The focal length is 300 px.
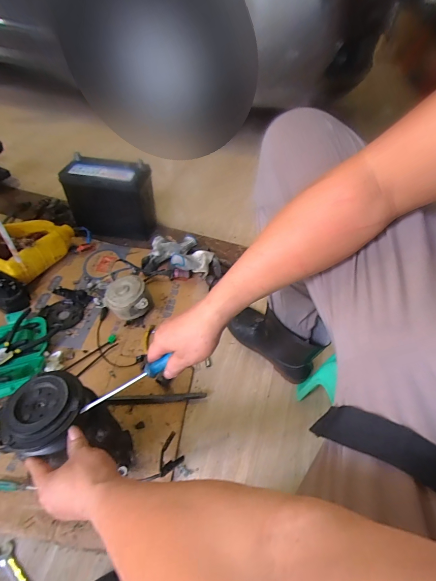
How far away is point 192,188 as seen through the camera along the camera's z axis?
1.444 m

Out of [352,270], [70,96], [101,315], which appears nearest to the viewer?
[352,270]

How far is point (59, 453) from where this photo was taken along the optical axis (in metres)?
0.406

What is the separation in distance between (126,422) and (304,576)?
1.765ft

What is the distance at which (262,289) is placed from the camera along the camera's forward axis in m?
0.349

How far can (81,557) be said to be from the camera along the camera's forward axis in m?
0.461

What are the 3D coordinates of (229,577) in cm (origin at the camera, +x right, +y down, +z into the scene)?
(0.5, 13.2, 13.8)

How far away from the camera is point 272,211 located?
443 millimetres

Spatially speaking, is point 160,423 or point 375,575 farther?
point 160,423

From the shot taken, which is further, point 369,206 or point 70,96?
point 70,96

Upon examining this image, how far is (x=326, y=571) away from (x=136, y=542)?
0.428 feet

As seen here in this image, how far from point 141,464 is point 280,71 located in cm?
151.2

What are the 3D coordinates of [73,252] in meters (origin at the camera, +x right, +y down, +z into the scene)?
(-0.408, -0.107, 0.849)

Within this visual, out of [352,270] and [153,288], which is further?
[153,288]

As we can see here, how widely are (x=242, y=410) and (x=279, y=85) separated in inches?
51.32

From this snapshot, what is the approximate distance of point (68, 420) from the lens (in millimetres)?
398

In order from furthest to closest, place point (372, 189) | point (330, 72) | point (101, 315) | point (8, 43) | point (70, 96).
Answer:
1. point (70, 96)
2. point (330, 72)
3. point (8, 43)
4. point (101, 315)
5. point (372, 189)

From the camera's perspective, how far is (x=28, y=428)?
0.378 m

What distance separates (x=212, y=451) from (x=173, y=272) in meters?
0.453

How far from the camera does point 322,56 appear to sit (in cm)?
129.3

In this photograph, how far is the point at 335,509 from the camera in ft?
0.494

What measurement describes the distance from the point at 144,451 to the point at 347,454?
457 millimetres

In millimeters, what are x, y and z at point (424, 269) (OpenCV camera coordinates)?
(207, -21, 301)
